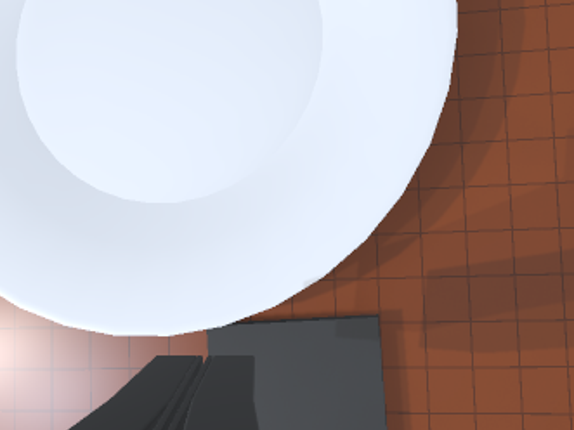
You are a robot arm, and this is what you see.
How much distance separates the camera from the tile near x=318, y=404? A rough figure will do.
Answer:
Around 7 in.
What is the distance between the camera and the plate near x=162, y=45? A rough figure will do.
Answer:
Its depth is about 8 in.
Pixel x=541, y=354 is less than 3 in from camera, true?
Answer:
No.
From the camera, how far is pixel x=273, y=47? A rough figure will do.
Answer:
Roughly 8 in.
What's the distance from my viewpoint to pixel x=392, y=326? A rough figure will do.
Answer:
Around 7 in.
